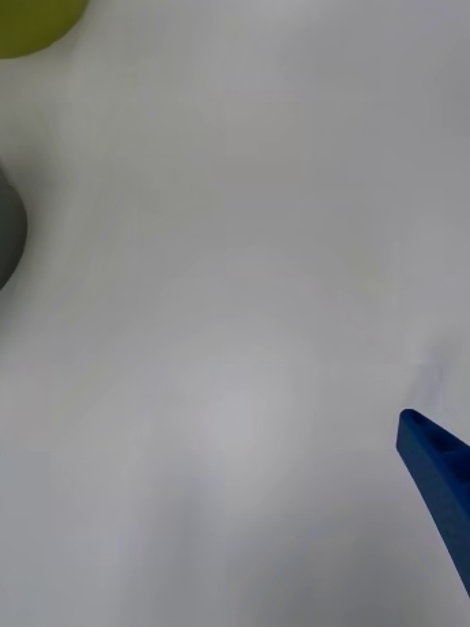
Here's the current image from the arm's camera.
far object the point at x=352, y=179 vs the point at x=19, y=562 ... The point at x=352, y=179
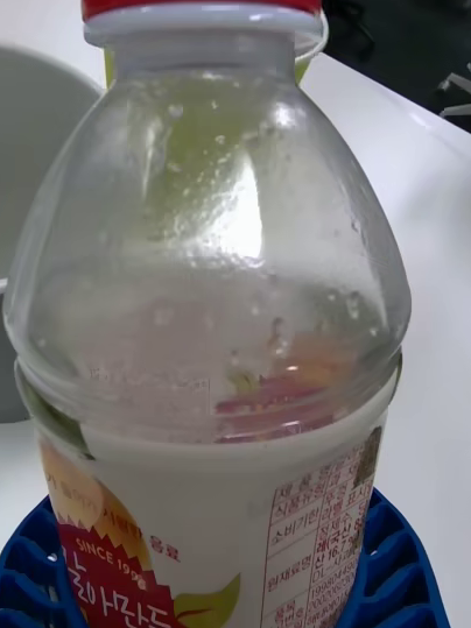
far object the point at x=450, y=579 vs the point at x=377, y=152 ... The point at x=377, y=152
